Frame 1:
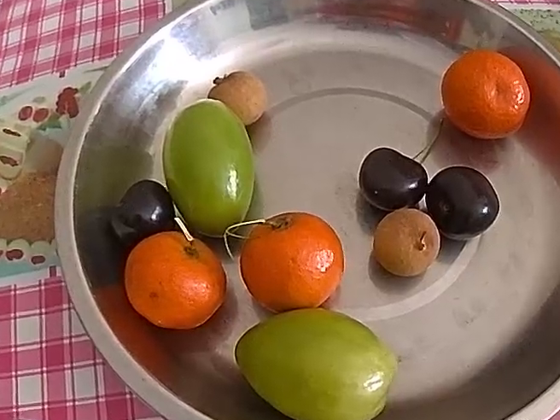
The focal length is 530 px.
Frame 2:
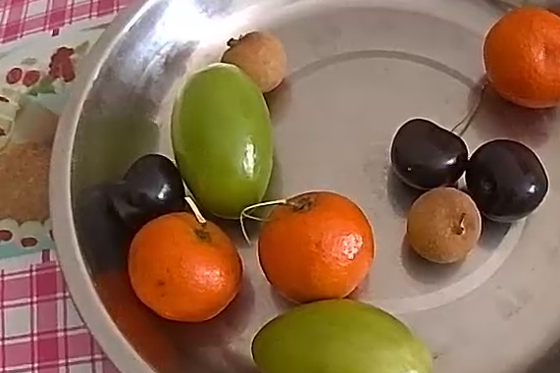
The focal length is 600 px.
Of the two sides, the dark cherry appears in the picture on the left.
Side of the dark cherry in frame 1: right.
